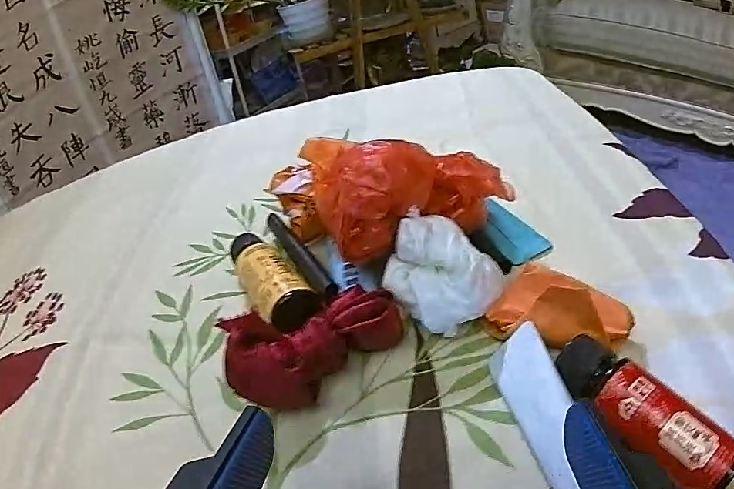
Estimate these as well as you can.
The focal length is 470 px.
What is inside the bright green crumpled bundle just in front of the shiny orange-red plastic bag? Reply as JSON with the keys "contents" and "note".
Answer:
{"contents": null, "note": "The crumpled bundle in front of the orange-red bag is white, not bright green, and I can't see what is inside it."}
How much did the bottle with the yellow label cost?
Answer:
I can't tell what it cost from the photo.
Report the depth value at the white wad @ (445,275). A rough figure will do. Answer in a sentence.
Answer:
It's about 17 cm away.
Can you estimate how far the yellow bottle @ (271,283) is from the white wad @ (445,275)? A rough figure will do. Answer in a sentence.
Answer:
The distance is about 7 cm.
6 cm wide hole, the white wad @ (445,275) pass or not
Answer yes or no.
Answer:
Yes
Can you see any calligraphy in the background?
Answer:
Yes, there is a sheet with black handwritten characters at the upper left.
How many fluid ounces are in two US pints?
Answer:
Two US pints are 32 US fluid ounces.
